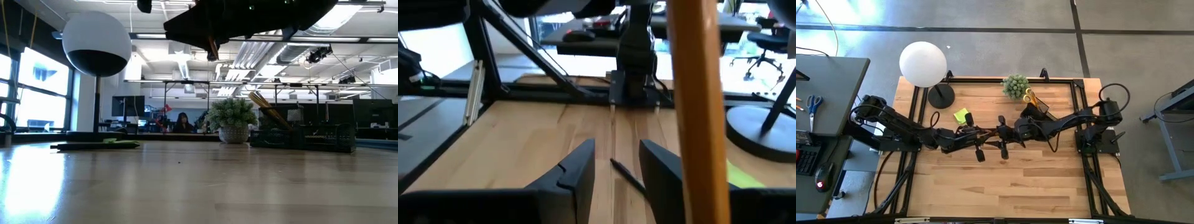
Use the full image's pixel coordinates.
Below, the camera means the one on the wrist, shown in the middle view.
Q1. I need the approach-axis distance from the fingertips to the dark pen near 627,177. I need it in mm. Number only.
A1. 173

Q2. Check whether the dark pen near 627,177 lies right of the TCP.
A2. yes

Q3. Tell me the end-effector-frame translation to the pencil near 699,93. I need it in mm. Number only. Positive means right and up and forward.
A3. [9, 45, -58]

